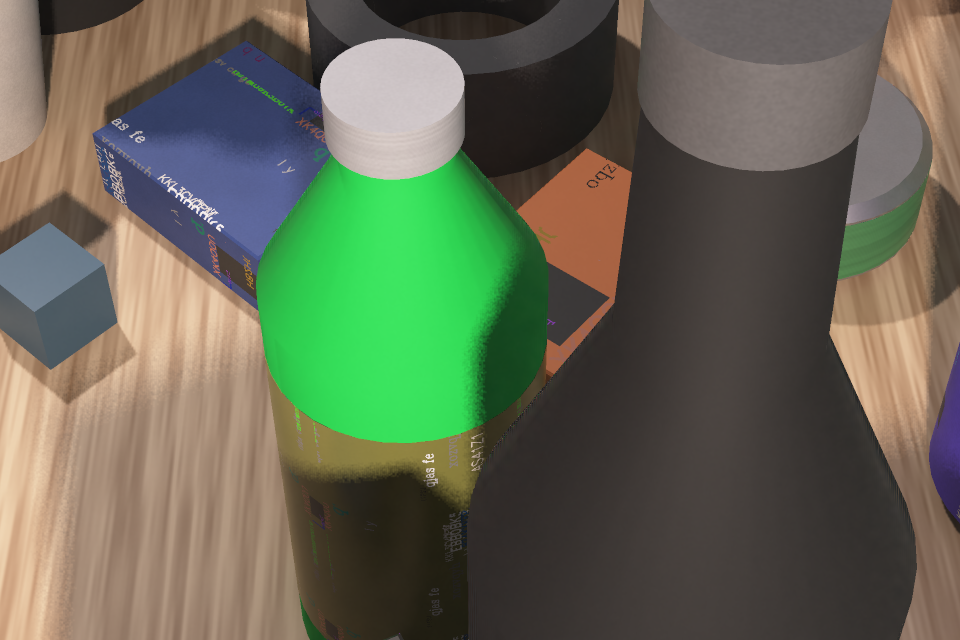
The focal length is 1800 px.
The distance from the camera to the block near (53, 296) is 56 cm.
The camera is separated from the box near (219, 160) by 60 cm.
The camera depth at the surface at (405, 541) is 44 cm.
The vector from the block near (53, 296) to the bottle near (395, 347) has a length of 20 cm.
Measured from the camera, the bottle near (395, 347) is 39 cm away.
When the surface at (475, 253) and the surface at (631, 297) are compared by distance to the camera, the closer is the surface at (631, 297).
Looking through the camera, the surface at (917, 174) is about 58 cm away.
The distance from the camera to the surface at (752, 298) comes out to 24 cm.
